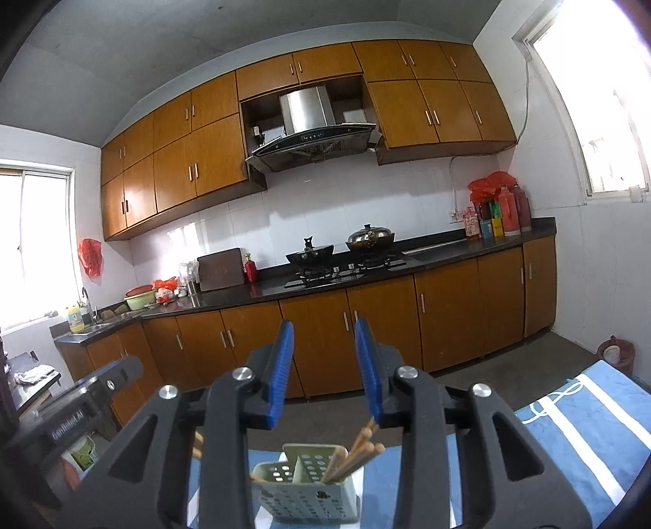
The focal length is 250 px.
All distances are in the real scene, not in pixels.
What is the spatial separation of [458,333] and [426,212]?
945 millimetres

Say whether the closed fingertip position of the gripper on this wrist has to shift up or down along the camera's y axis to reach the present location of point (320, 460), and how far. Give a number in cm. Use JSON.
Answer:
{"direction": "down", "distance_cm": 20.7}

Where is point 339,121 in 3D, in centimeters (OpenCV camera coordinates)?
(11.7, -114.7, 176.2)

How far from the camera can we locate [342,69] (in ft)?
4.445

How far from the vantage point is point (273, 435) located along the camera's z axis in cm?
117.0

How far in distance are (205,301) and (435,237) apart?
5.712ft

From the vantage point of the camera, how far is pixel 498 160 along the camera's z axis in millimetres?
1664

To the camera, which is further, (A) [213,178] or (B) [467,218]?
(B) [467,218]

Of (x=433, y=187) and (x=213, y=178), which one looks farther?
(x=433, y=187)

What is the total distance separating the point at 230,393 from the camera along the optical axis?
6.6 centimetres

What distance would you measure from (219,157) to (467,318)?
189.1cm

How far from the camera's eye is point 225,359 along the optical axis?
143.0 centimetres

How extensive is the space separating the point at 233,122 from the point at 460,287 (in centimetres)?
180.3

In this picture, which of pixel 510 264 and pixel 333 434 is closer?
pixel 333 434

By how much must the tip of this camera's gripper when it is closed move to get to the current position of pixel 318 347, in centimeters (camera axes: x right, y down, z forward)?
(-3.3, 43.5, 125.1)

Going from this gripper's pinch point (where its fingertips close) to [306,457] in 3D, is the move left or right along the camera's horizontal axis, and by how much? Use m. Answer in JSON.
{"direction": "left", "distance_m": 0.024}

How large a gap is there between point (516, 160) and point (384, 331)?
1696 mm

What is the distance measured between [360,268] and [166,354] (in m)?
1.496

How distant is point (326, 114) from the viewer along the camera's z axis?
1472 mm

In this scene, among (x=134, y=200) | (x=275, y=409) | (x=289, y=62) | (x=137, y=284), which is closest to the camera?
(x=275, y=409)

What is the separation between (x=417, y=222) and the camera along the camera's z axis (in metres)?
1.802

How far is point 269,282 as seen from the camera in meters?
1.707

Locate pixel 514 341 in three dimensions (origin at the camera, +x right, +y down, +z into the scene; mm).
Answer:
(1302, 524, 1294)

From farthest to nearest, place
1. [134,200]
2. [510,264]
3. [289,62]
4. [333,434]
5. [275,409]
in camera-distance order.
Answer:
[134,200] → [289,62] → [510,264] → [333,434] → [275,409]

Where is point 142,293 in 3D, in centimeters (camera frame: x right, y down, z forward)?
(-158.1, 24.2, 174.2)

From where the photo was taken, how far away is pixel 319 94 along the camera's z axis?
4.751ft

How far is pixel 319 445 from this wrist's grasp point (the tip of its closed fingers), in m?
0.215
